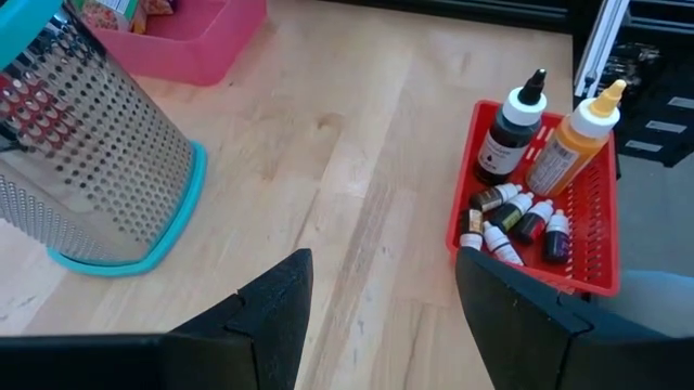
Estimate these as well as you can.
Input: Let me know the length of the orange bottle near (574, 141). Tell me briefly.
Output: Best guess, 107 millimeters.
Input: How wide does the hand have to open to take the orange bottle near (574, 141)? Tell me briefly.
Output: Looks like 35 millimeters.
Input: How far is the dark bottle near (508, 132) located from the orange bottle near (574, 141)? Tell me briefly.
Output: Close to 47 millimeters.
